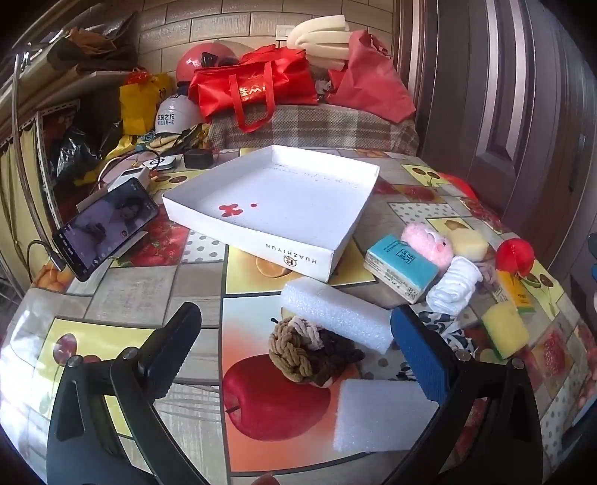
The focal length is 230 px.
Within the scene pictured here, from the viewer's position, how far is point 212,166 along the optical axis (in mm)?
496

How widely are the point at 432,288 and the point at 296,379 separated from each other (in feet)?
0.541

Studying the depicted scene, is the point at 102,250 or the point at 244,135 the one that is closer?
the point at 102,250

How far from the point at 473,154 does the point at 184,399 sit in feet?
3.376

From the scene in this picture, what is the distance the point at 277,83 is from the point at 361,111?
291 millimetres

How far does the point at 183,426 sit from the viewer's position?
108 mm

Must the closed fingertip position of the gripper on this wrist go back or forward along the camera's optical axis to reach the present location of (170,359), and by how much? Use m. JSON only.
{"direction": "back", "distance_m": 0.060}

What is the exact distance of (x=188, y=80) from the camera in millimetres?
607

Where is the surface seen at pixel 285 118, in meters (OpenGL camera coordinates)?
(-0.034, 0.405, -0.666)

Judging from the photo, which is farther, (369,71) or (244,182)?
(369,71)

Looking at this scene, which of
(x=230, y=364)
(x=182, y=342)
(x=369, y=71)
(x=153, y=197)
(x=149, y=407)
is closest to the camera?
(x=149, y=407)

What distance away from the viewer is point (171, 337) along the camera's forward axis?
76 millimetres

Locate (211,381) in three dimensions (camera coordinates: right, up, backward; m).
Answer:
(-0.063, -0.103, -0.142)

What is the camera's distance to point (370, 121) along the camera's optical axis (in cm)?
66.2

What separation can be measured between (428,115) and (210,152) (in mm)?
767

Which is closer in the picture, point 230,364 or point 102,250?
point 230,364

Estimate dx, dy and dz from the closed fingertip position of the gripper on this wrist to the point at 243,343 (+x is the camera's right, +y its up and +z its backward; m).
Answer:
(-0.042, -0.046, -0.041)

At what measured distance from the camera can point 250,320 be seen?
190mm

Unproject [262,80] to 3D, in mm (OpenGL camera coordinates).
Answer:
(-103, 501, -568)

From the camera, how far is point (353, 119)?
0.668 m

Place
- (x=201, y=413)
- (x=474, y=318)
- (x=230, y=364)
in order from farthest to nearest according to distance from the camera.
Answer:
(x=474, y=318)
(x=230, y=364)
(x=201, y=413)

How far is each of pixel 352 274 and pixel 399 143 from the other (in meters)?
0.667

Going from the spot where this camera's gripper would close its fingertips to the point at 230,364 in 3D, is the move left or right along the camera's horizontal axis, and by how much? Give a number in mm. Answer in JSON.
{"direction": "left", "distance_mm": 50}

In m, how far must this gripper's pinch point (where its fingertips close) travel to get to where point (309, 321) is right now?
0.046

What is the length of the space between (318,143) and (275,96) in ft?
0.707

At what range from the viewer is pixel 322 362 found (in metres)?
0.145

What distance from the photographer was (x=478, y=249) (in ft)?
0.753
